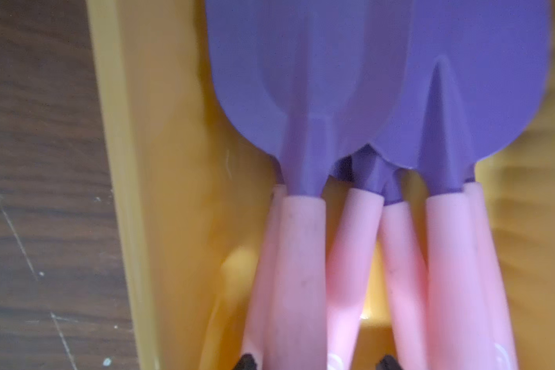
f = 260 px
Q1. Along the hand's own axes, what displacement gets it to the purple shovel at (309, 22)?
A1. 0.1 cm left, 9.9 cm up, 4.6 cm forward

